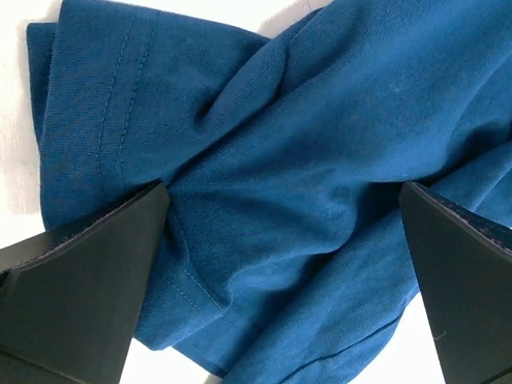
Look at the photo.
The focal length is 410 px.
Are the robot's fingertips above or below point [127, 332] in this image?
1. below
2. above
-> 2
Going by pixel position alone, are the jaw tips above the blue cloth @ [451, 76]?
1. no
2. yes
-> 1
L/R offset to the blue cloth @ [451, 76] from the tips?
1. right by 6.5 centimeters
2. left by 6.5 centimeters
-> 1
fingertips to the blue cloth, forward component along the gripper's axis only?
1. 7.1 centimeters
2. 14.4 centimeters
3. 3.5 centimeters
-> 3
